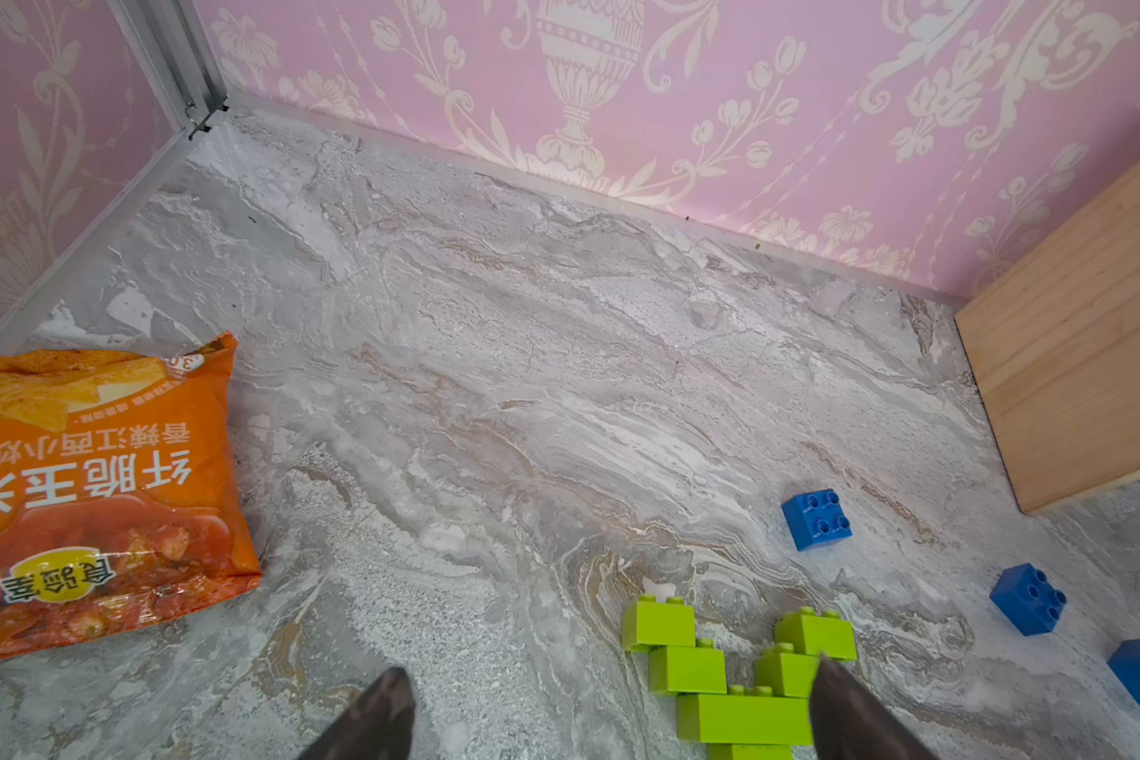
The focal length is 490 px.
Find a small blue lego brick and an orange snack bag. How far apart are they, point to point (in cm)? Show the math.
Small blue lego brick: pixel (1025, 596), depth ≈ 33.0 cm
Orange snack bag: pixel (89, 537), depth ≈ 20.5 cm
Difference in the image plane ≈ 50.6 cm
Depth difference = 33.0 - 20.5 = 12.5 cm
Distance = √(difference in the image plane² + depth difference²) = √(50.6² + 12.5²) = 52.1 cm
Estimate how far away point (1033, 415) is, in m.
0.40
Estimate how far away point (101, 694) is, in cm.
21.1
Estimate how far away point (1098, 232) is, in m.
0.38
